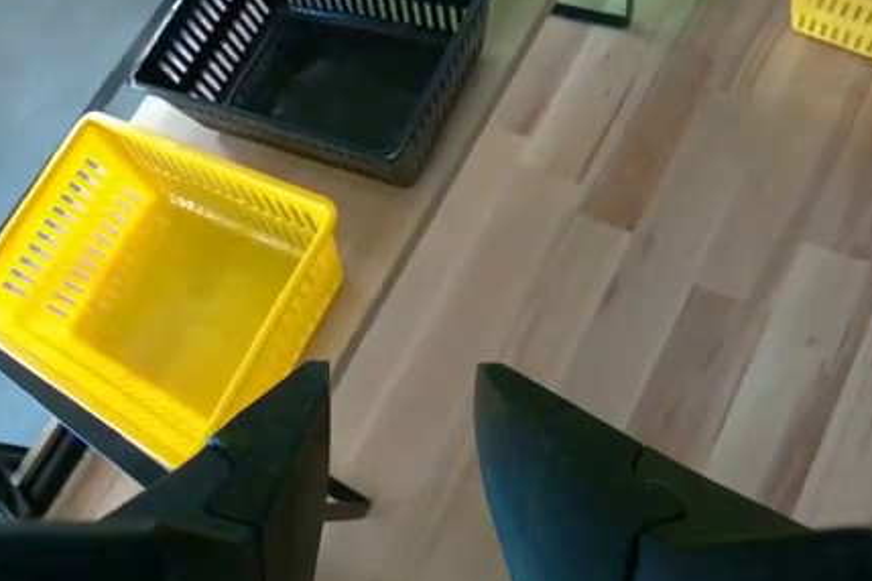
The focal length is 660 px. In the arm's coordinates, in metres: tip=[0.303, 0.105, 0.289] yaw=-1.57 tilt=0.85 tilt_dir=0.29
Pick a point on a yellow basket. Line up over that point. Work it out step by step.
Yellow basket: at (153, 285)
Spot straight below the gripper: (544, 538)
Gap right in the image ≈ -0.177 m
Gap up in the image ≈ 0.119 m
Image right, in the arm's axes = (cos(yaw), sin(yaw)) = (cos(-1.57), sin(-1.57)) = (0.001, -1.000)
Image up, in the arm's axes = (-sin(yaw), cos(yaw)) = (1.000, 0.001)
Move = gap right × image right + gap up × image up = -0.177 × (0.001, -1.000) + 0.119 × (1.000, 0.001) = (0.119, 0.177) m
Target = tip + move = (0.303, 0.105) + (0.119, 0.177) = (0.422, 0.282) m
Distance to move = √(0.119² + 0.177²) = 0.213 m
Lined up already (within 0.02 m)? 0.213 ≥ 0.02, so no
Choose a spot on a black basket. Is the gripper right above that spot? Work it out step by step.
Black basket: at (316, 49)
Spot straight below the gripper: (544, 538)
Gap right in the image ≈ -0.088 m
Gap up in the image ≈ 0.256 m
Image right, in the arm's axes = (cos(yaw), sin(yaw)) = (cos(-1.57), sin(-1.57)) = (0.001, -1.000)
Image up, in the arm's axes = (-sin(yaw), cos(yaw)) = (1.000, 0.001)
Move = gap right × image right + gap up × image up = -0.088 × (0.001, -1.000) + 0.256 × (1.000, 0.001) = (0.256, 0.088) m
Target = tip + move = (0.303, 0.105) + (0.256, 0.088) = (0.559, 0.193) m
Distance to move = √(0.256² + 0.088²) = 0.271 m
Lined up (within 0.02 m)? 0.271 ≥ 0.02, so no
